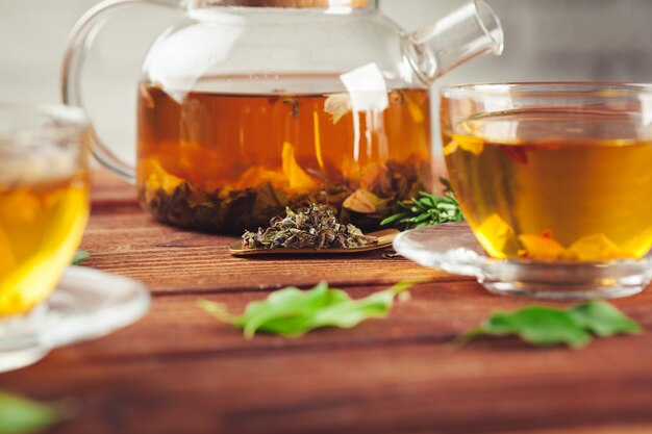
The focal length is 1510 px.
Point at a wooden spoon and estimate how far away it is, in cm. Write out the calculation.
Pixel: (379, 235)
Edges: (231, 254), (398, 233)
Apparent span = sqrt((398 - 231)^2 + (254 - 233)^2) = 168 px
True span ≈ 7.3 cm
Depth = focal length * true span / apparent span = 1510 * 7.3 / 168 = 65.6 cm
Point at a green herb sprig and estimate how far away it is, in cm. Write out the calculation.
Pixel: (307, 309)
Edges: (203, 309), (416, 282)
Apparent span = sqrt((416 - 203)^2 + (309 - 282)^2) = 215 px
True span ≈ 7.4 cm
Depth = focal length * true span / apparent span = 1510 * 7.4 / 215 = 52.0 cm
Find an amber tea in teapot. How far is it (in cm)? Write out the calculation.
Pixel: (278, 156)
Edges: (139, 160), (428, 152)
Apparent span = sqrt((428 - 139)^2 + (160 - 152)^2) = 289 px
True span ≈ 12.9 cm
Depth = focal length * true span / apparent span = 1510 * 12.9 / 289 = 67.4 cm
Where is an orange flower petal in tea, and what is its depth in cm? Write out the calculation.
Pixel: (597, 249)
Edges: (570, 247), (633, 256)
Apparent span = sqrt((633 - 570)^2 + (256 - 247)^2) = 64 px
True span ≈ 2.4 cm
Depth = focal length * true span / apparent span = 1510 * 2.4 / 64 = 56.6 cm
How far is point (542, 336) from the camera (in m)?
0.504
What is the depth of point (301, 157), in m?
0.667
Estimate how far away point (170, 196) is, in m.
0.699
